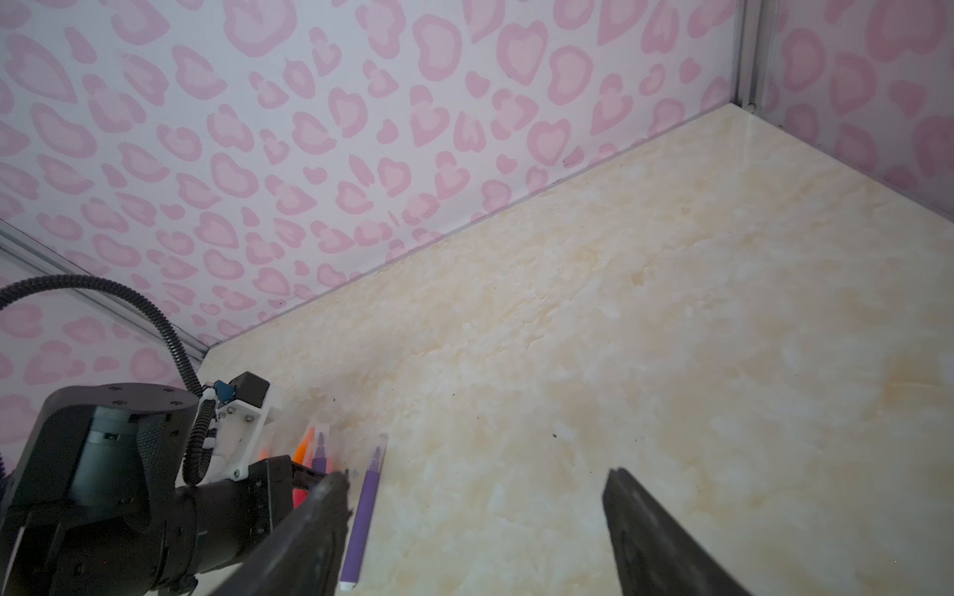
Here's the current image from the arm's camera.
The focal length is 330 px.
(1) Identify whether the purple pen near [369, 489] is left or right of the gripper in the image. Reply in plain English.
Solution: The purple pen near [369, 489] is positioned to the gripper's left.
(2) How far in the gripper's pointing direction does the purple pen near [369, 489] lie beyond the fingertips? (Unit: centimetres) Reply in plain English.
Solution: Looking down the gripper's axis, the fingertips are behind the purple pen near [369, 489] by 18 centimetres.
